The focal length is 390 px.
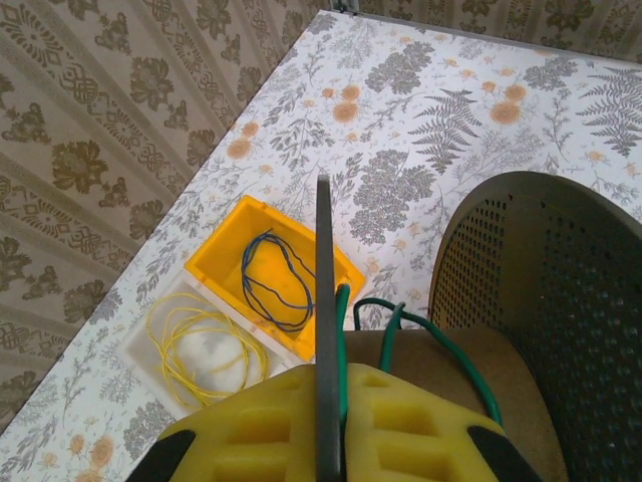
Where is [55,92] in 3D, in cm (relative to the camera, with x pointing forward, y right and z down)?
(41.3, -28.7, -15.9)

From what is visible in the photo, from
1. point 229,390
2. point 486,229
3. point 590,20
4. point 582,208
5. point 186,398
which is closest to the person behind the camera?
point 582,208

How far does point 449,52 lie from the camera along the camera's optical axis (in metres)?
0.633

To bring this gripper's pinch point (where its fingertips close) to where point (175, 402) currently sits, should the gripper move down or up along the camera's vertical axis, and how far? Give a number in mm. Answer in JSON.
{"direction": "down", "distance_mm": 133}

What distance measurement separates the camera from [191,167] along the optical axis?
62.0 cm

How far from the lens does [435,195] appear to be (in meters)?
0.530

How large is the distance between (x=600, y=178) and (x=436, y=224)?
0.701ft

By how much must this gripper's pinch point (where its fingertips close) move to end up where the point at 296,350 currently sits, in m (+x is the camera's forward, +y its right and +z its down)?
(0.335, -0.033, 0.085)

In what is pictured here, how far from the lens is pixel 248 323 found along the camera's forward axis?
42.3 cm

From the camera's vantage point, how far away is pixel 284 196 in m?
0.579

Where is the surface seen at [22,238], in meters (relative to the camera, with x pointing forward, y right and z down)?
(0.442, -0.345, -0.004)

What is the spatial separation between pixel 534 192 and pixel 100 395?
0.568m

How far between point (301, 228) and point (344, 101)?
0.281 m

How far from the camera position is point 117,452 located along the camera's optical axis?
0.469 metres

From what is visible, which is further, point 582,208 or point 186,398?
point 186,398

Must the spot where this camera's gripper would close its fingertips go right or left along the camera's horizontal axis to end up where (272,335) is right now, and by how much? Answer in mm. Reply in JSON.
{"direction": "left", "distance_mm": 57}

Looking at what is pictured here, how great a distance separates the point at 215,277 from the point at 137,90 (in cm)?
25.8

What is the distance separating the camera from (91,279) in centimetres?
54.0

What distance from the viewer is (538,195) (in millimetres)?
115

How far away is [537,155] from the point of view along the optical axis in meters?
0.524

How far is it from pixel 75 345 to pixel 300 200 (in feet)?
1.238

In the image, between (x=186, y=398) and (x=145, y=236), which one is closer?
(x=186, y=398)

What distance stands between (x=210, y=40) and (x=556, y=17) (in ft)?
1.764

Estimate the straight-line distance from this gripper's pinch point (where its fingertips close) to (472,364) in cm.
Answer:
5.7

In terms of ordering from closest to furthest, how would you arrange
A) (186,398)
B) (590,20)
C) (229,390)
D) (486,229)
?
(486,229) → (186,398) → (229,390) → (590,20)

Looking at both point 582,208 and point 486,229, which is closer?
point 582,208

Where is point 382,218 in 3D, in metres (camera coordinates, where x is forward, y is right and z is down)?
(0.531, 0.079, -0.031)
